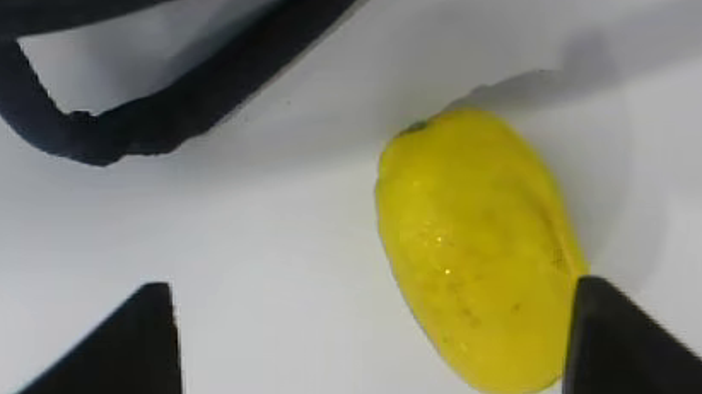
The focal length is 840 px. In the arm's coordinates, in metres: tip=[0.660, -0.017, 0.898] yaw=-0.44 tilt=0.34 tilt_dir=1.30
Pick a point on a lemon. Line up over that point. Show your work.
Lemon: pixel (479, 253)
Where the gripper would land: (380, 238)
Offset right in the image ≈ 0.022 m
Offset up in the image ≈ -0.002 m
Image right, in the arm's axes = (cos(yaw), sin(yaw)) = (cos(-0.44), sin(-0.44)) = (0.905, -0.426)
Image up, in the arm's axes = (-sin(yaw), cos(yaw)) = (0.426, 0.905)
Move = offset right × image right + offset up × image up = 0.022 × (0.905, -0.426) + (-0.002) × (0.426, 0.905) = (0.019, -0.011) m
Target = tip + move = (0.660, -0.017) + (0.019, -0.011) = (0.679, -0.028) m
Distance to move = √(0.019² + (-0.011)²) = 0.022 m
Lined up before the move (within 0.02 m)? 0.022 ≥ 0.02, so no
